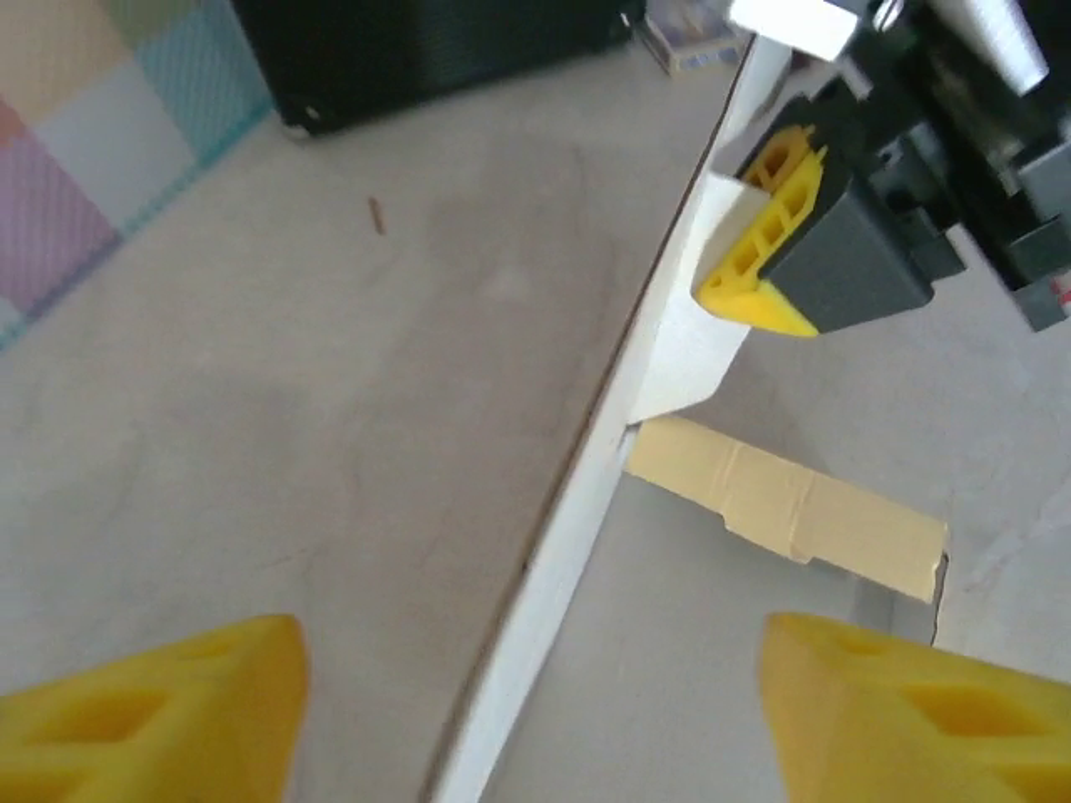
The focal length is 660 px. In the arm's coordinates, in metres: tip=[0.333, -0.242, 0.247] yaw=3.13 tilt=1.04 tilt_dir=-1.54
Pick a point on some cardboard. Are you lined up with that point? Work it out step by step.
Cardboard: at (800, 514)
Spot straight below the gripper: (574, 773)
Gap right in the image: about 0.103 m
Gap up in the image: about 0.093 m
Image right, in the arm's axes = (cos(yaw), sin(yaw)) = (cos(3.13), sin(3.13)) = (-1.000, 0.012)
Image up, in the arm's axes = (-sin(yaw), cos(yaw)) = (-0.012, -1.000)
Move = gap right * image right + gap up * image up = 0.103 * (-1.000, 0.012) + 0.093 * (-0.012, -1.000) = (-0.104, -0.092) m
Goal = tip + move = (0.333, -0.242) + (-0.104, -0.092) = (0.229, -0.334) m
Length of the move = sqrt((-0.104)^2 + (-0.092)^2) = 0.139 m
Lined up (within 0.02 m)? 0.139 >= 0.02, so no
